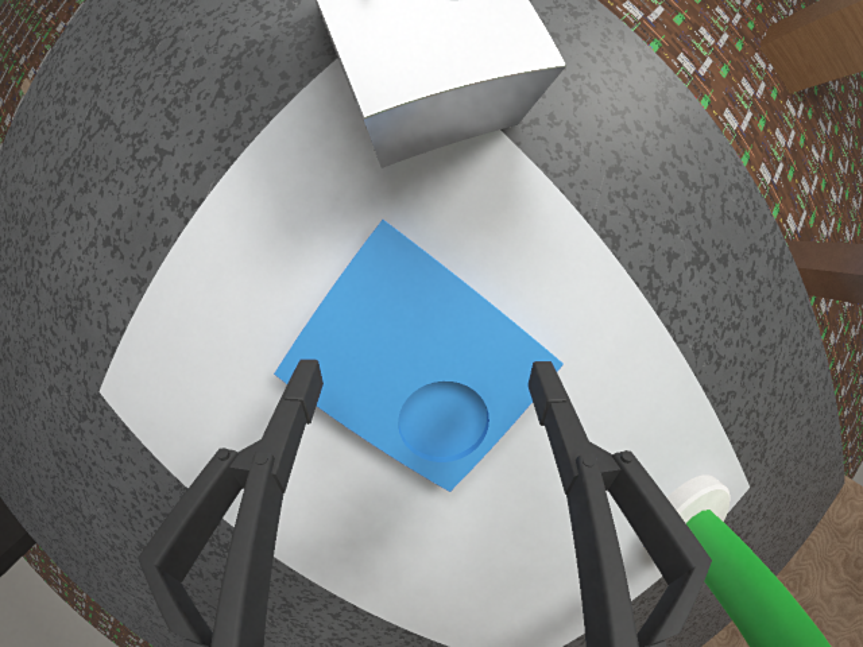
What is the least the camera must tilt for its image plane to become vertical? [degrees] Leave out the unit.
80

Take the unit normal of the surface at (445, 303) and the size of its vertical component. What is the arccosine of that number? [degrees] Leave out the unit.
0

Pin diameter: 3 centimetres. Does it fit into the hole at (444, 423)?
yes

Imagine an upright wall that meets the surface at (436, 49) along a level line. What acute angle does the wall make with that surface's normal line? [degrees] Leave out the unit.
0

